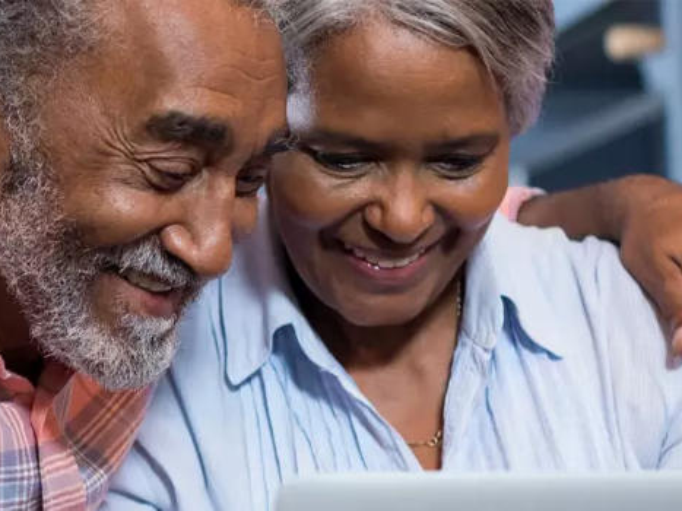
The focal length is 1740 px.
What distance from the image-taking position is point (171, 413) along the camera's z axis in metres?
1.57

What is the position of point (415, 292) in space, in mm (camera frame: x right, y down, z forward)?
(69, 35, 1622)

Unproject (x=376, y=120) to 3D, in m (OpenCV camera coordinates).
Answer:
(0.03, -0.12, 1.53)

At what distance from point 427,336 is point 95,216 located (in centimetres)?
47

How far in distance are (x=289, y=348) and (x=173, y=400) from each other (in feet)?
0.45

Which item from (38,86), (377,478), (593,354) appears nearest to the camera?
(377,478)

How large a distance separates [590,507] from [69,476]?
598mm

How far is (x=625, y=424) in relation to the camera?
1.59 metres

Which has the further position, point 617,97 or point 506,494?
point 617,97

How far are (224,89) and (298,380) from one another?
1.20 ft

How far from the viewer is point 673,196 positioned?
5.74 ft

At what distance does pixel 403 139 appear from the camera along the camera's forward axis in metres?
1.53

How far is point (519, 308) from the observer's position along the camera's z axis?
5.50 feet

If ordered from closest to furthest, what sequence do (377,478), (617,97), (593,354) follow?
(377,478) < (593,354) < (617,97)

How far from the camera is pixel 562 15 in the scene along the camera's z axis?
11.0 ft

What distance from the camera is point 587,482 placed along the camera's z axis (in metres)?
0.99

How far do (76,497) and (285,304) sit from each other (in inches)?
11.8

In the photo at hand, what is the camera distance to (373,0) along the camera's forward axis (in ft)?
5.13

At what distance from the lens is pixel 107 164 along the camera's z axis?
4.53ft

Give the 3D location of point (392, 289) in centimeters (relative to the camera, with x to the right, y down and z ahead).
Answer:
(5, 3, 161)

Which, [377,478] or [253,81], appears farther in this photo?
[253,81]

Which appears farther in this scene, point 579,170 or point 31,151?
point 579,170

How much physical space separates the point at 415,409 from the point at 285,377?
0.13m
